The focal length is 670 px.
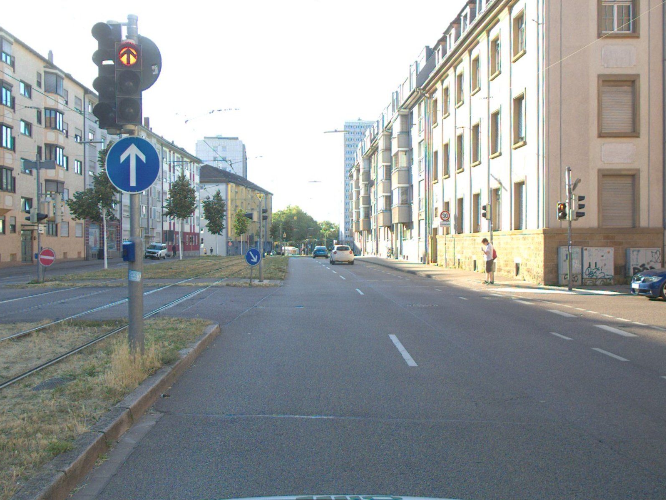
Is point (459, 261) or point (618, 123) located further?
point (459, 261)

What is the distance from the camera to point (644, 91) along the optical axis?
1006 inches

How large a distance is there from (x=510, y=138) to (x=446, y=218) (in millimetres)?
10703

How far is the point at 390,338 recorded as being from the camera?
1103 centimetres

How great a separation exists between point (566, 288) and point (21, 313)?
17.6m

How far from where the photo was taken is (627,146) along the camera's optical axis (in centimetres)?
2554

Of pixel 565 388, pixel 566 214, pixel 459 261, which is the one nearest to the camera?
pixel 565 388

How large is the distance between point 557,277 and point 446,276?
22.5ft

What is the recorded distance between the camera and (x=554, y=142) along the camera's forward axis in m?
25.5

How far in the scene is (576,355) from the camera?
970 centimetres

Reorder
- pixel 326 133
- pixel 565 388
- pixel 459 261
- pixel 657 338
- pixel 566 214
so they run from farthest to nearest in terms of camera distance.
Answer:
pixel 326 133, pixel 459 261, pixel 566 214, pixel 657 338, pixel 565 388

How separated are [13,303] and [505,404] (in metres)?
14.0

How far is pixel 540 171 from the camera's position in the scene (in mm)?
25968

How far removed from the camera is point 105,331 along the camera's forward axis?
11.6 metres

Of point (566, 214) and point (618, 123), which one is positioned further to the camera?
point (618, 123)

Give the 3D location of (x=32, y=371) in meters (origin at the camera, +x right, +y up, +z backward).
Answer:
(-3.44, -1.32, -7.60)

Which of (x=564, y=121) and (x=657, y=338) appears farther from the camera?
(x=564, y=121)

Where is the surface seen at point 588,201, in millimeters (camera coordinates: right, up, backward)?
(9573, 1751, -25474)

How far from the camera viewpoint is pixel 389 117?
6522cm

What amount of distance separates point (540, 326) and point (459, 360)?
4.32 m

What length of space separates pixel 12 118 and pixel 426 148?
94.3 feet

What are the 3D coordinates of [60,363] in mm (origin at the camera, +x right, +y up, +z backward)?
(-3359, -1326, -8195)

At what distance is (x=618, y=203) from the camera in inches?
1014
